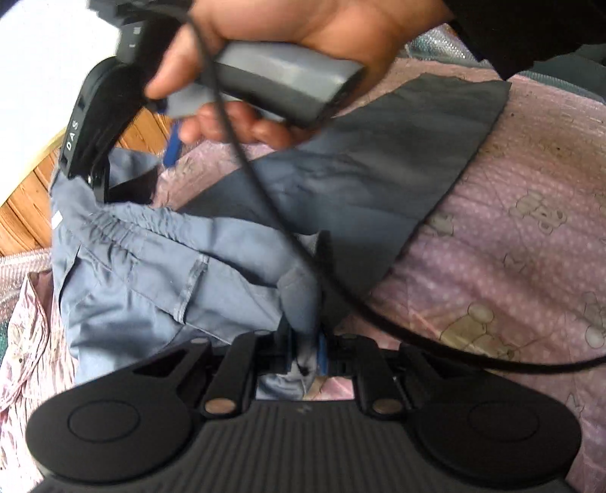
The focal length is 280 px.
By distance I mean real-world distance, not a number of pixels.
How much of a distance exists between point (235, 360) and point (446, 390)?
62mm

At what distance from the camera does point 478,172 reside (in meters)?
0.24

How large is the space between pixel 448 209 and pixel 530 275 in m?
0.10

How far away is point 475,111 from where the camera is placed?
0.33m

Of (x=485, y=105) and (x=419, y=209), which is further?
(x=485, y=105)

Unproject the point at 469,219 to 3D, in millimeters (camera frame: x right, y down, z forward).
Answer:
(139, -29, 208)

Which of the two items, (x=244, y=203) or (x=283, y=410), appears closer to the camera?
(x=283, y=410)

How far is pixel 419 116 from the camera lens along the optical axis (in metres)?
0.36

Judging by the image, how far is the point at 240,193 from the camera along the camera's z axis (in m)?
0.35

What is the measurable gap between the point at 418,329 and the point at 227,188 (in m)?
0.31

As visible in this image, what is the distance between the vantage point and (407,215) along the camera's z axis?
230 millimetres

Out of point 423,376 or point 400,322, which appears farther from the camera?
point 400,322

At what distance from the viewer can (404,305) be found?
0.18 meters

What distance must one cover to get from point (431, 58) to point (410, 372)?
39.11 inches

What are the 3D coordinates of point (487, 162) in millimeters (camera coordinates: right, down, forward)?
(200, -99, 250)

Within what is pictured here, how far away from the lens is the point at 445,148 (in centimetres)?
28.1

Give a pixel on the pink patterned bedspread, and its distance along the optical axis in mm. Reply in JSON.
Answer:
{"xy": [511, 247], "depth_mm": 174}

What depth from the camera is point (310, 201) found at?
28.6 cm
